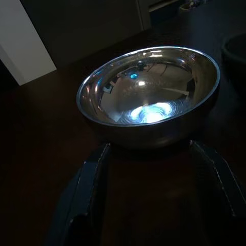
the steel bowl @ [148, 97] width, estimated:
14.5cm
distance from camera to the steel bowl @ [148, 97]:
29.0cm
